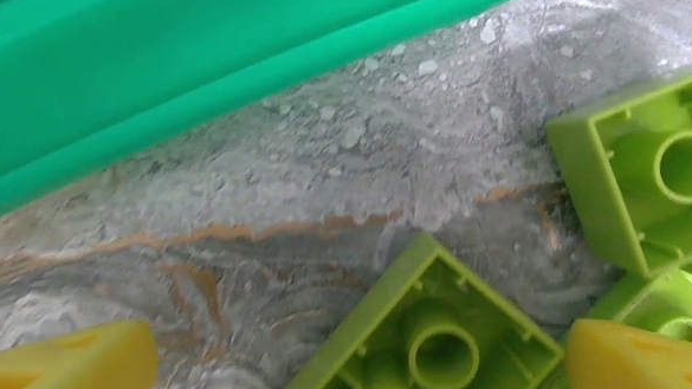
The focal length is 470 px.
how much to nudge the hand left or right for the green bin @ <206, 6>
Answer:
Roughly 2.1 cm to the left for the green bin @ <206, 6>.
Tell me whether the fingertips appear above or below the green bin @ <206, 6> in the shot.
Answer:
In the shot, the fingertips are below the green bin @ <206, 6>.
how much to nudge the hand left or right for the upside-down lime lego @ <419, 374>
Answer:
Roughly 1.1 cm to the right for the upside-down lime lego @ <419, 374>.
